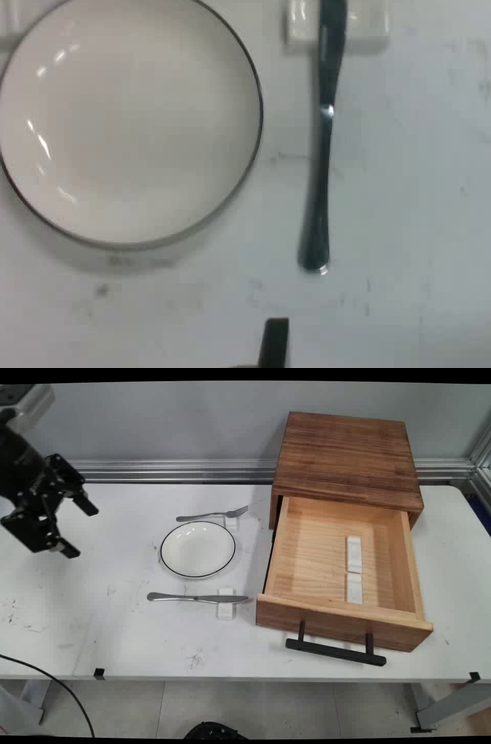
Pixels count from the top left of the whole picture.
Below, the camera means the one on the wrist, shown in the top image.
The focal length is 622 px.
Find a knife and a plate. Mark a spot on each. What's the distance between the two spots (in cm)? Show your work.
Knife: at (324, 122), depth ≈ 44.7 cm
Plate: at (129, 113), depth ≈ 44.5 cm
Difference in the image plane ≈ 13.8 cm
Depth difference = 44.7 − 44.5 = 0.2 cm
Distance = √(difference in the image plane² + depth difference²) = √(13.8² + 0.2²) = 13.8 cm
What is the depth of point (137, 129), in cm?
44.4
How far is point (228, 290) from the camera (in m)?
0.44
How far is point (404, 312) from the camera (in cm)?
43.7
